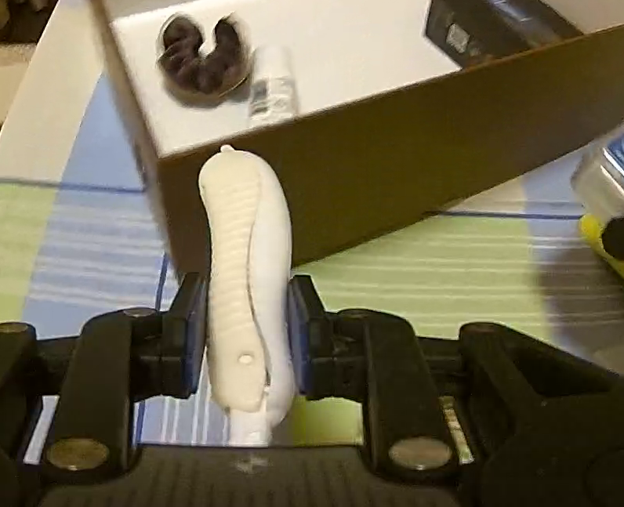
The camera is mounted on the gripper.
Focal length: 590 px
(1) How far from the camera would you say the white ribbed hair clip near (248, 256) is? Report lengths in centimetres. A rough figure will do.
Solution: 14 cm.
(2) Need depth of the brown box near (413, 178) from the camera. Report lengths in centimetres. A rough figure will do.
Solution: 29 cm.
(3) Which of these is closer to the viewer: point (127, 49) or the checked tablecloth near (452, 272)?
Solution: The checked tablecloth near (452, 272).
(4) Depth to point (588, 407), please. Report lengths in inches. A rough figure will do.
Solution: 3 in.
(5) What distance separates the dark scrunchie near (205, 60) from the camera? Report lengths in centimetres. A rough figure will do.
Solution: 34 cm.
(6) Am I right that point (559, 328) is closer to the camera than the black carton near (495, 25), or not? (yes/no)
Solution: Yes.
